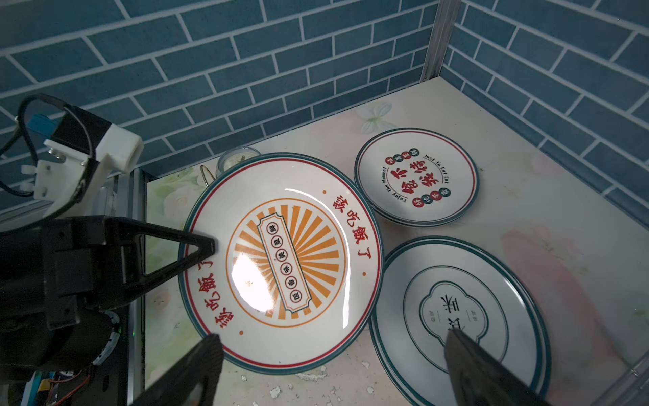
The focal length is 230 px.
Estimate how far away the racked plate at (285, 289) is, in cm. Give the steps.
Physical span ≈ 17.2 cm
Edge pixels: (213, 255), (381, 275)
Apparent span = √((381 − 213)² + (275 − 255)²) = 169 px
Depth = focal length × physical span / apparent span = 230 × 17.2 / 169 = 23.4 cm
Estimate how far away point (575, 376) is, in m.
0.255
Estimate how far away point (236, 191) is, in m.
0.236
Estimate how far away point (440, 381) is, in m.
0.244
